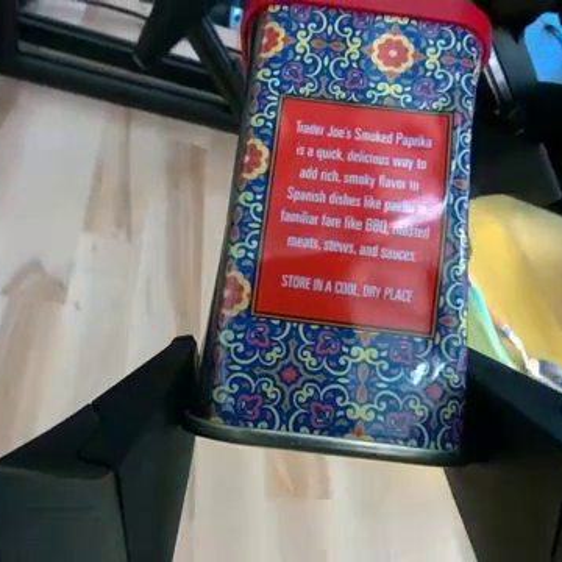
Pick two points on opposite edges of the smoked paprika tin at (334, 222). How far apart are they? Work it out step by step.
Physical span ≈ 3.8 cm
Edges: (228, 215), (467, 233)
Apparent span = sqrt((467 - 228)^2 + (233 - 215)^2) = 240 px
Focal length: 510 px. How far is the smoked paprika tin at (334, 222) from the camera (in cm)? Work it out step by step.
Depth = focal length * physical span / apparent span = 510 * 3.8 / 240 = 8.1 cm
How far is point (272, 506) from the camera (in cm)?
30.2
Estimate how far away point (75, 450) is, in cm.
6.2
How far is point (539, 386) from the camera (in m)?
0.083
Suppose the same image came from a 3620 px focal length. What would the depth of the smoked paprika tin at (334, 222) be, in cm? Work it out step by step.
Depth = focal length * physical span / apparent span = 3620 * 3.8 / 240 = 57.3 cm
